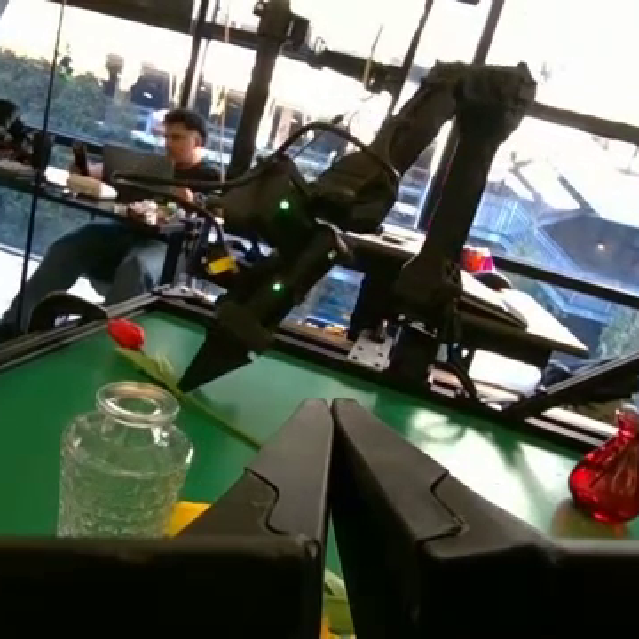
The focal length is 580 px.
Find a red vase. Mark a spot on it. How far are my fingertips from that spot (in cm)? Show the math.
Where the fingertips would meet: at (329, 425), depth: about 11.0 cm
Red vase: at (609, 473), depth: about 57.4 cm
Ahead = object depth - fingertip depth = 57.4 - 11.0 = 46.4 cm
Right of the fingertips: about 32.5 cm
Down from the fingertips: about 13.0 cm
Distance = sqrt(ahead^2 + right^2 + down^2) = sqrt(46.4^2 + 32.5^2 + 13.0^2) = 58.1 cm
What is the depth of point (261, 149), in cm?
125.5
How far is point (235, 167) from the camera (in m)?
1.233
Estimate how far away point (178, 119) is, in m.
2.907
